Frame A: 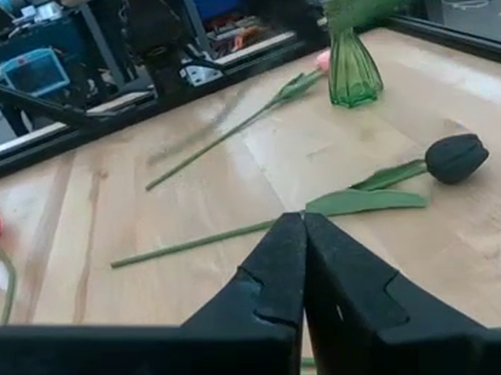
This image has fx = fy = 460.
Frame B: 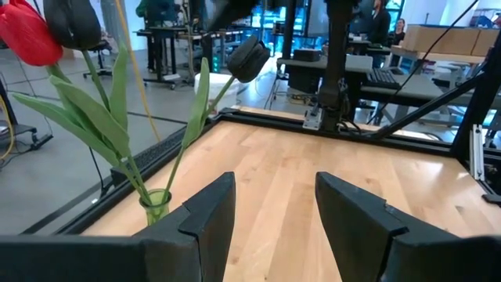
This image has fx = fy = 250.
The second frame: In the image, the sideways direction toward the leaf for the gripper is left.
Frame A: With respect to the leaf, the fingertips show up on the left side of the frame.
